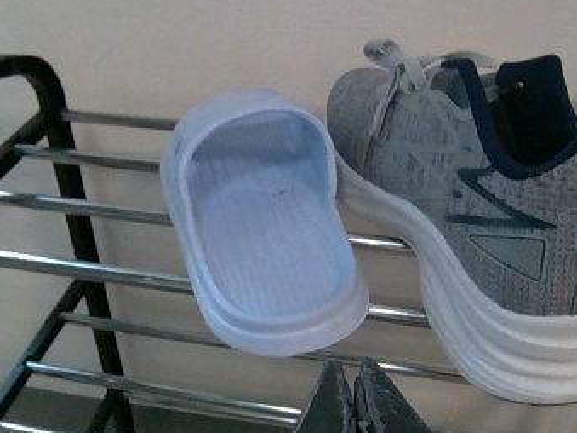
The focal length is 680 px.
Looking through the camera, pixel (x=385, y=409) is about 8.4cm away.
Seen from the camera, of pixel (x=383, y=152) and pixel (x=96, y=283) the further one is pixel (x=96, y=283).
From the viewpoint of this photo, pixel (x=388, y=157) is 37.4cm away.
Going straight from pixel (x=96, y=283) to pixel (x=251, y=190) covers 28.6cm.
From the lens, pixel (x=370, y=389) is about 8.8cm away.
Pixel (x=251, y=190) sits 42.7cm from the camera.
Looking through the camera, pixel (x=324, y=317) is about 31.6cm away.
